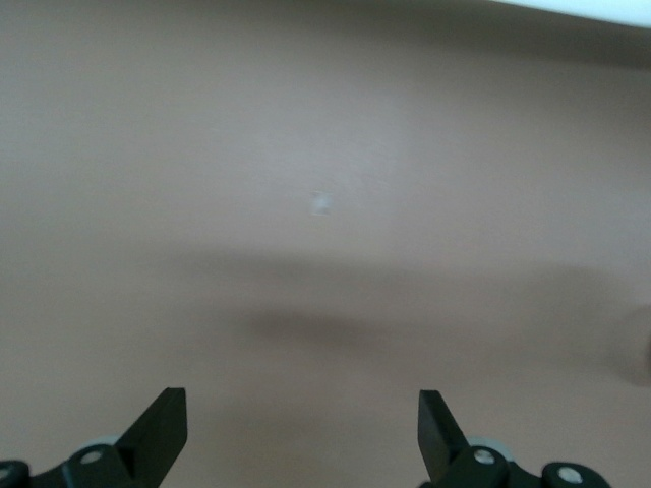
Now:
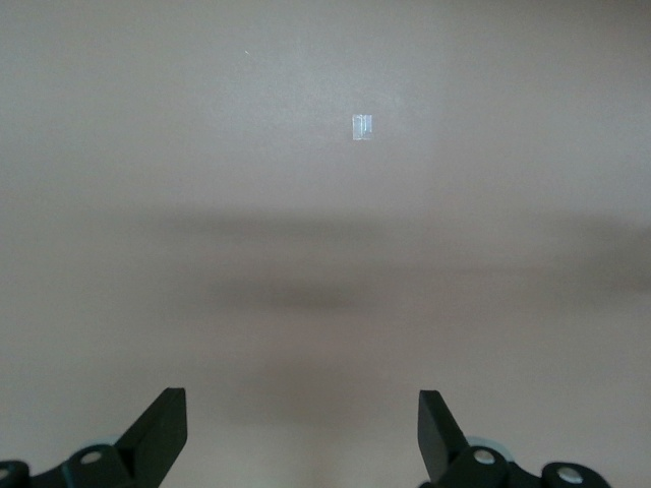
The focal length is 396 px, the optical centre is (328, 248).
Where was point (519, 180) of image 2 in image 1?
[475, 262]
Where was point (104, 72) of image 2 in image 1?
[83, 140]
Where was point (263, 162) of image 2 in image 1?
[224, 230]
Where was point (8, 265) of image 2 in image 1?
out of view
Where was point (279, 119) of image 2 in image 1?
[241, 191]
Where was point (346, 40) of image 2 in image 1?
[308, 123]
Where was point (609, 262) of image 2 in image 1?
[571, 351]
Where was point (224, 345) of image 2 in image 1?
hidden
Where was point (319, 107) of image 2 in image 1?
[280, 182]
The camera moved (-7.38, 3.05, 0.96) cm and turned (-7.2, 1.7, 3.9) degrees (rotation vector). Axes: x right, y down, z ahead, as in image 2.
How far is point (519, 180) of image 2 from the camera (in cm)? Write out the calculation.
Match in image 1: (475, 262)
Lens distortion: small
Corrected for the turn = (475, 262) rotated by (7.2, -1.7, -3.9) degrees = (461, 203)
Shift in x = 461 − 519 = -58 px
Pixels from centre = 461 − 328 = 133 px
Depth = (focal length × move right − pixels from centre × move ahead) ÷ shift = (396 × (-7.38) − 133 × 0.96) ÷ (-58) = (-2922.48 − 127.68) ÷ (-58) = -3050.16 ÷ (-58) = 52.6 cm
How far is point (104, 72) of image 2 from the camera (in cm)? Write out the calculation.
Match in image 1: (83, 140)
Lens distortion: small
Corrected for the turn = (83, 140) rotated by (7.2, -1.7, -3.9) degrees = (47, 100)
Shift in x = 47 − 104 = -57 px
Pixels from centre = 47 − 328 = -281 px
Depth = (focal length × move right − pixels from centre × move ahead) ÷ shift = (396 × (-7.38) − (-281) × 0.96) ÷ (-57) = (-2922.48 − (-269.76)) ÷ (-57) = -2652.72 ÷ (-57) = 46.5 cm
